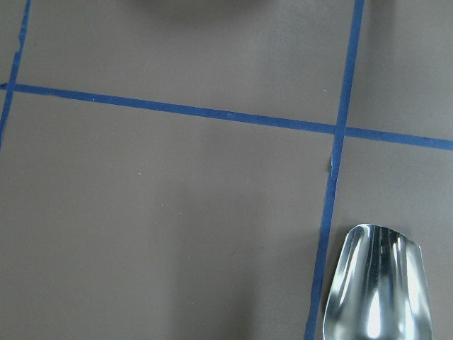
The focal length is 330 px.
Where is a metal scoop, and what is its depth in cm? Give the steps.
Location: (378, 301)
Edges: (333, 282), (425, 282)
Size in pixels = 425 - 333 = 92 px
Physical size ~ 8.9 cm
Depth = focal length * physical size / size in pixels = 330 * 8.9 / 92 = 31.9 cm
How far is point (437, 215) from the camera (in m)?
0.334
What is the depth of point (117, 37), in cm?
39.5
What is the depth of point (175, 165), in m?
0.372
